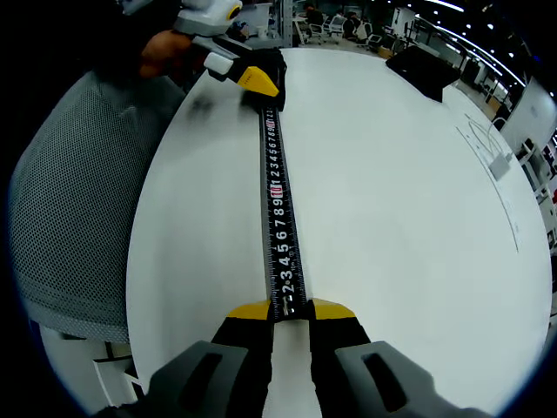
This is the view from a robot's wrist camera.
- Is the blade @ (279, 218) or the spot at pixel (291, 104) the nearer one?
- The blade @ (279, 218)
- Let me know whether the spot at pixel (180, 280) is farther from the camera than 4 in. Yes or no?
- Yes
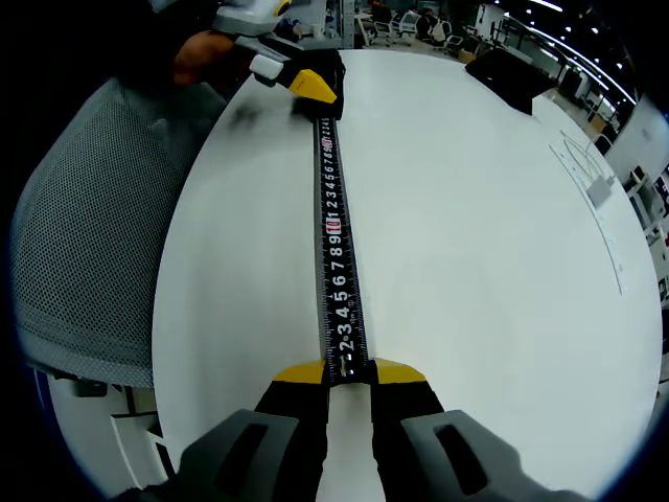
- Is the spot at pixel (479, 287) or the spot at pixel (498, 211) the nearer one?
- The spot at pixel (479, 287)
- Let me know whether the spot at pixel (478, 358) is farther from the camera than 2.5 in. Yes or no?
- Yes
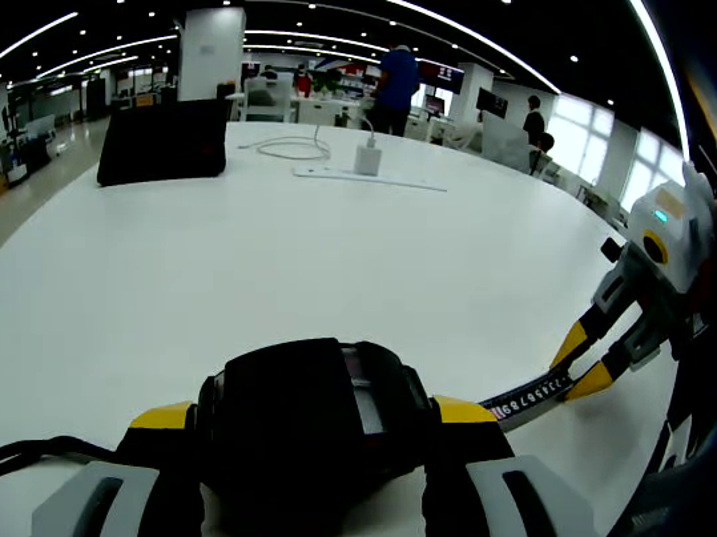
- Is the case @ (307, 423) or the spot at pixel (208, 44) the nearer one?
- The case @ (307, 423)
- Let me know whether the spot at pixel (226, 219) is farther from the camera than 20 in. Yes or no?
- No
